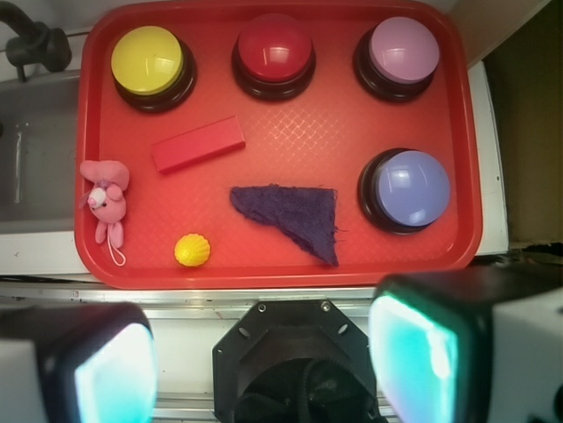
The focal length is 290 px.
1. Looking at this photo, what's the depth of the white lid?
I'd need a view that shows the white lid, and this one doesn't.
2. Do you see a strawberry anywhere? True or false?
False
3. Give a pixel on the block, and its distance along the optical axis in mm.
(197, 144), 282 millimetres
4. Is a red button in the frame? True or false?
True
